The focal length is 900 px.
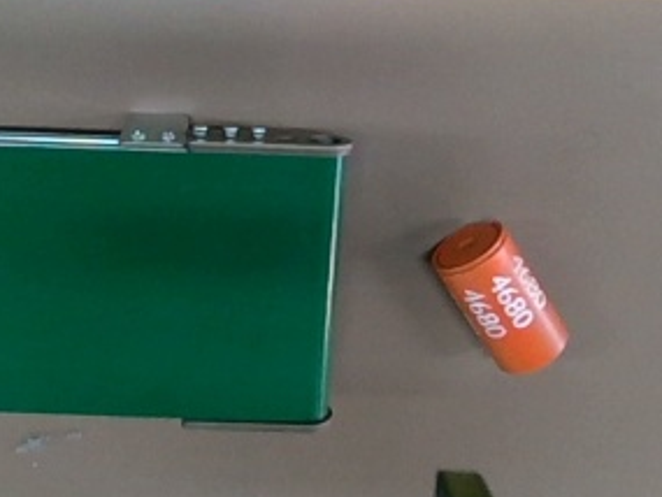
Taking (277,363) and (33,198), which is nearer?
(33,198)

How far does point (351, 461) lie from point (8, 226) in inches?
10.76

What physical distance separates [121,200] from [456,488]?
1.073 ft

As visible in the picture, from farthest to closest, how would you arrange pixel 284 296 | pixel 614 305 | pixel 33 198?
pixel 614 305 → pixel 284 296 → pixel 33 198

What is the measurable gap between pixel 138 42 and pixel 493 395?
308mm

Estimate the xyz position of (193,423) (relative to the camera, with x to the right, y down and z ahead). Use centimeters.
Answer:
(-7.5, 9.5, 49.4)

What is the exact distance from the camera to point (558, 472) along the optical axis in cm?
60.8

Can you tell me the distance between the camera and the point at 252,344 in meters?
0.480

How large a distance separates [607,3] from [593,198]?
113 millimetres

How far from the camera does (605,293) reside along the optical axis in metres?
0.564

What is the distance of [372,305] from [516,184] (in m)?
0.111

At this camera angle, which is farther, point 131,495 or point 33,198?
point 131,495

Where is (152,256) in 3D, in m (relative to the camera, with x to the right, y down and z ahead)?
(-0.092, 0.004, 0.455)

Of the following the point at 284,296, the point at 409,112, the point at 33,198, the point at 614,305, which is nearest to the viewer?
the point at 33,198

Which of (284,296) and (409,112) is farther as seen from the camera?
(409,112)

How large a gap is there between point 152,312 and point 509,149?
0.222 metres

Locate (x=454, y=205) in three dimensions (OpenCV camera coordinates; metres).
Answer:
(0.070, -0.026, 0.534)

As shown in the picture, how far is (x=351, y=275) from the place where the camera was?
54.5cm

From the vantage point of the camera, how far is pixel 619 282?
56.1cm

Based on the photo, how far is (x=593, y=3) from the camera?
0.497 metres

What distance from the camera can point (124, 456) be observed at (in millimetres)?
577

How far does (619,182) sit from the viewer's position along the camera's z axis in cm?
53.7

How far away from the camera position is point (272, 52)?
0.490 metres
